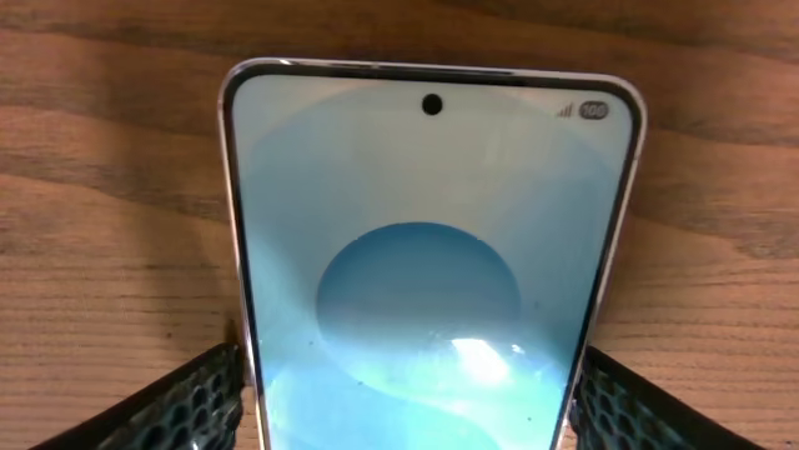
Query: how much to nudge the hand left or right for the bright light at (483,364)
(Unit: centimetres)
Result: To be in line with the bright light at (483,364), the fingertips should slide 1.8 cm to the right.
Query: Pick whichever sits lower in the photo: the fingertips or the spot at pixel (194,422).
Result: The spot at pixel (194,422) is lower in the photo.
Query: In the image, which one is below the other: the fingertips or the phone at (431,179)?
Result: The fingertips appear below the phone at (431,179) in the image.
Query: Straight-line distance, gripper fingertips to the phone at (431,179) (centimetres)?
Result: Distance from the claw tips to the phone at (431,179) is estimated at 4.9 cm.
